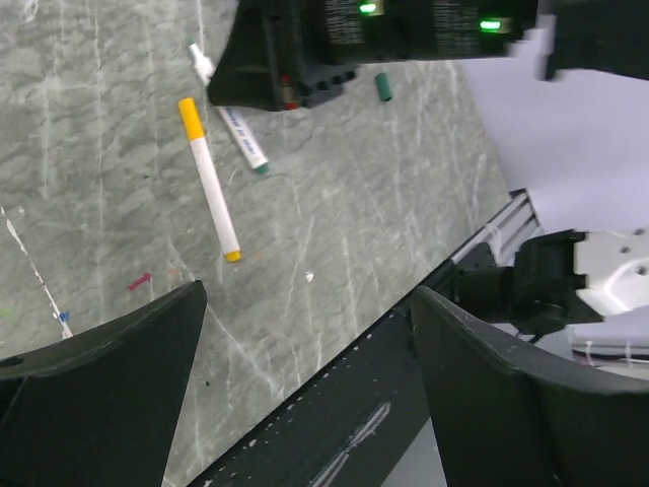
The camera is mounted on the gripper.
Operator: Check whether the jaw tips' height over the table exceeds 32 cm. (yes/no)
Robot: No.
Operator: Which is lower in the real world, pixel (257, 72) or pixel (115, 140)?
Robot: Pixel (115, 140).
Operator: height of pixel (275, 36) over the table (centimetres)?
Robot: 10.2 cm.
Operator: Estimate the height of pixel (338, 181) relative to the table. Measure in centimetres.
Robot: 0.0 cm.
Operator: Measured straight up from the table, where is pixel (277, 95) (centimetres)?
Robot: 8.5 cm.
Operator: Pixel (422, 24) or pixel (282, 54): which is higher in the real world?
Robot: Pixel (422, 24).
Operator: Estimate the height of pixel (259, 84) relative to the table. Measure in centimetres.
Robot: 6.5 cm.
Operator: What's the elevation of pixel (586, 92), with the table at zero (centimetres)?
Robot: 12.6 cm.
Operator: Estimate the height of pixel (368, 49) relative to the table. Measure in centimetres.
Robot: 14.2 cm.
